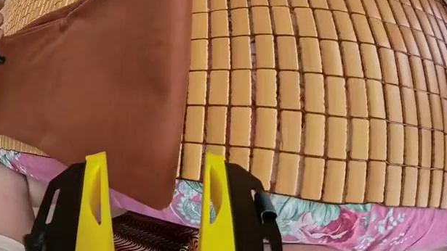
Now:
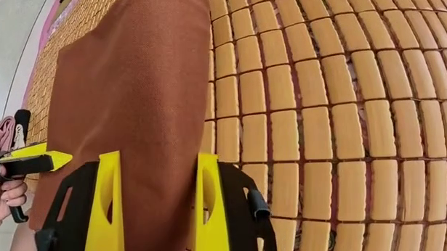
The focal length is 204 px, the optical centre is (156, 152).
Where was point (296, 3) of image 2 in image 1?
out of view
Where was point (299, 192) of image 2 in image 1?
[205, 126]
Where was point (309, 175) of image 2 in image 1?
[212, 115]
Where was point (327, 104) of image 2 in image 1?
[230, 69]
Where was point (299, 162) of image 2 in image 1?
[206, 106]
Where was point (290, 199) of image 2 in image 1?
[199, 131]
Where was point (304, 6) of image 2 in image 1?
out of view
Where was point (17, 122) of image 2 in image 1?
out of view
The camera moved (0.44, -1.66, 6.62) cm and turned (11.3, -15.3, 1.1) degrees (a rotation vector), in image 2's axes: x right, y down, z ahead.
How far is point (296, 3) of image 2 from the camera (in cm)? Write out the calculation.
Match in image 1: out of view, so can't triangulate
Estimated depth ≈ 12.9 cm
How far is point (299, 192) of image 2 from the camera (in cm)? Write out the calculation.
Match in image 1: (205, 126)
Lens distortion: too large to triangulate
Estimated depth ≈ 11.7 cm
